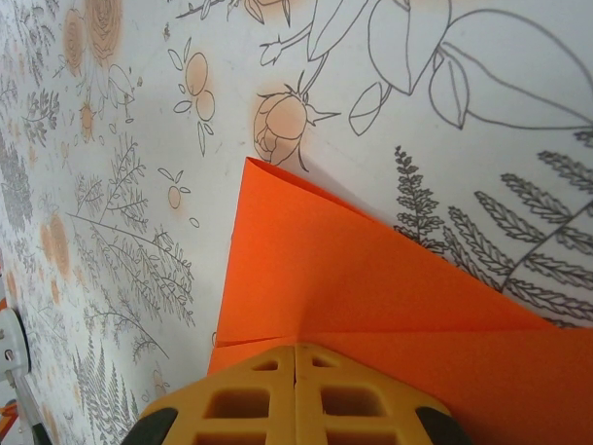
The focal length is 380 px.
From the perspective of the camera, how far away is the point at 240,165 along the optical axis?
10.3 cm

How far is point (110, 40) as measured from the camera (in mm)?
152

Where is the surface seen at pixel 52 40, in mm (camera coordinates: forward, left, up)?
(207, 134, 100)

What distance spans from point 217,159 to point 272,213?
0.099ft

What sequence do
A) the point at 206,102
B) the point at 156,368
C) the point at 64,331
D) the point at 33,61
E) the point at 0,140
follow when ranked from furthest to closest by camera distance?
the point at 0,140 → the point at 64,331 → the point at 33,61 → the point at 156,368 → the point at 206,102

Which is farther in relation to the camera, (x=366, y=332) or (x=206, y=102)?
(x=206, y=102)

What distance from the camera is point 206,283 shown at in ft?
0.41

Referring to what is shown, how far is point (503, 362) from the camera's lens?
5.9cm

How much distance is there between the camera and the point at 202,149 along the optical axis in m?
0.12

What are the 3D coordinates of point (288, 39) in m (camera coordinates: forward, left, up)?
(0.084, 0.002, 0.040)

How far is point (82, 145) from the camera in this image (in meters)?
0.20

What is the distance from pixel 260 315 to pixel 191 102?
6.7 cm

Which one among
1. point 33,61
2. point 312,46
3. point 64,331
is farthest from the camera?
point 64,331

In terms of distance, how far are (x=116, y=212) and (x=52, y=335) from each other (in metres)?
0.23

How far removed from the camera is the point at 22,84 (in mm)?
273

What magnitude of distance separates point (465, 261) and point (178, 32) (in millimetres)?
105

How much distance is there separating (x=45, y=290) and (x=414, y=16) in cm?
36.3

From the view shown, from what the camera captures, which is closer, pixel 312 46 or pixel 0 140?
pixel 312 46

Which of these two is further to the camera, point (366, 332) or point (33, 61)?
point (33, 61)

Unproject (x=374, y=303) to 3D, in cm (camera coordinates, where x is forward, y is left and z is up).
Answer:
(7.5, -1.5, -1.6)

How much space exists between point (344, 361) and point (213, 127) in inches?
2.84

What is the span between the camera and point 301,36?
81mm

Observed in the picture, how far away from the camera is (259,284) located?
9.9 cm
